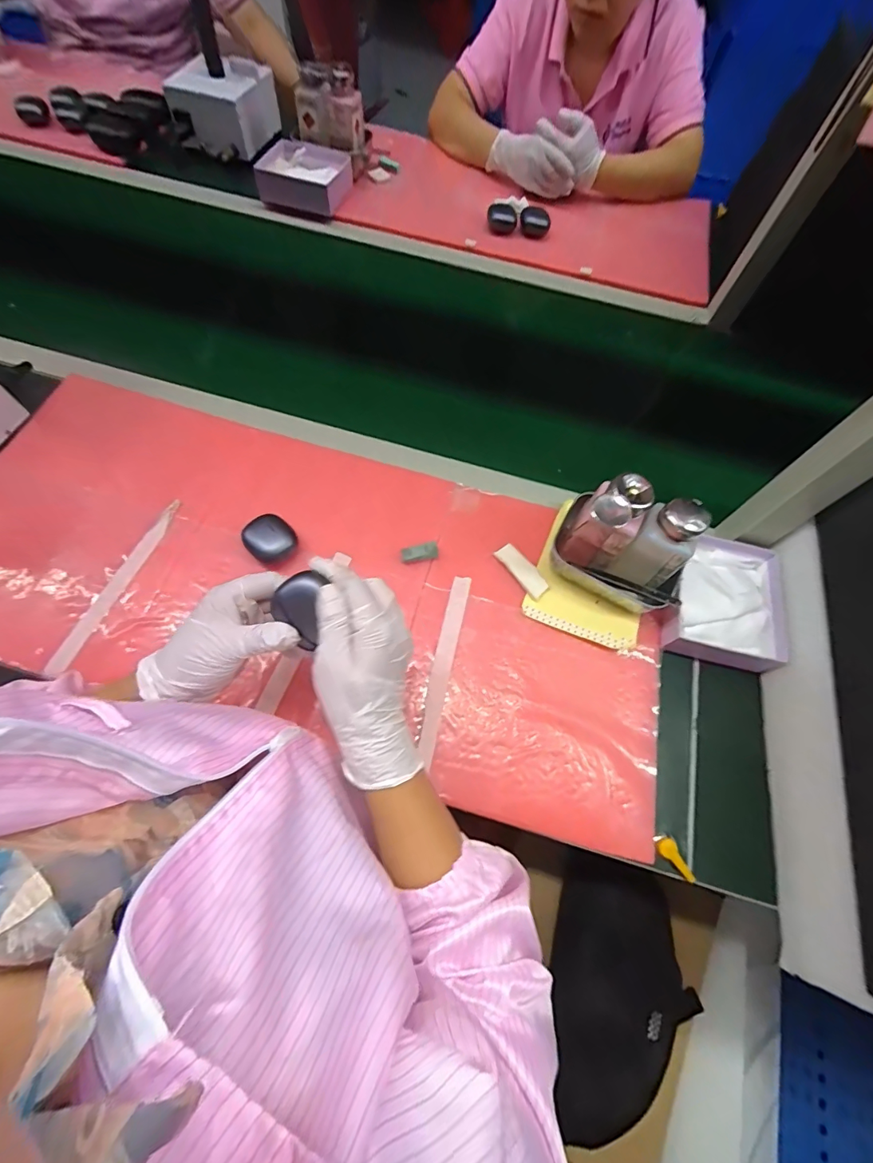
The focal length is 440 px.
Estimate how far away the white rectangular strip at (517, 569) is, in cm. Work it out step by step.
Edge pixels: (502, 547), (543, 595)
Real span ≈ 7.2 cm
Apparent span = √((543 - 502)² + (595 - 547)²) = 63 px
Depth = focal length × real span / apparent span = 440 × 7.2 / 63 = 50.3 cm
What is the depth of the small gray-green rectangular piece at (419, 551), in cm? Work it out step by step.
Edge pixels: (400, 557), (438, 549)
Real span ≈ 4.4 cm
Apparent span = √((438 - 400)² + (557 - 549)²) = 39 px
Depth = focal length × real span / apparent span = 440 × 4.4 / 39 = 49.6 cm
